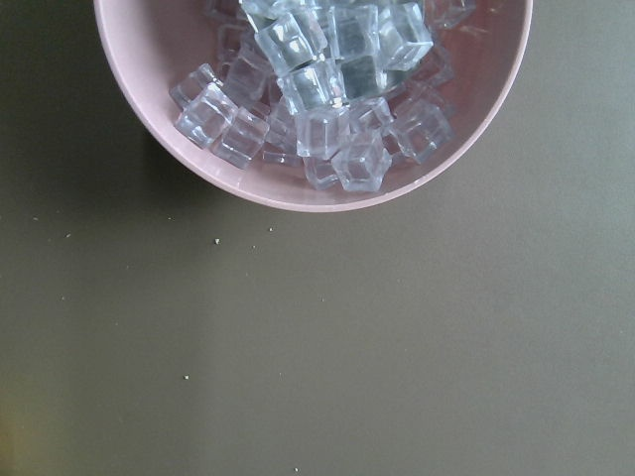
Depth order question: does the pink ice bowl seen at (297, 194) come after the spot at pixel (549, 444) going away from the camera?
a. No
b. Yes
a

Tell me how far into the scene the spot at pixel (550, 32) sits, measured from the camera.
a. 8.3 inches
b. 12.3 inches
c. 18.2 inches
b

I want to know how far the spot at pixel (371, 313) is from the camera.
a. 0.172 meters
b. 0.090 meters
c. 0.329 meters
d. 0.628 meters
c

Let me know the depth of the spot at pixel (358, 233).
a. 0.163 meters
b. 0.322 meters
b

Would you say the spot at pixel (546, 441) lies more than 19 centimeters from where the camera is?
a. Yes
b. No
a

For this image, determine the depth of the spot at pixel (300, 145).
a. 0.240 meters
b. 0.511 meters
a

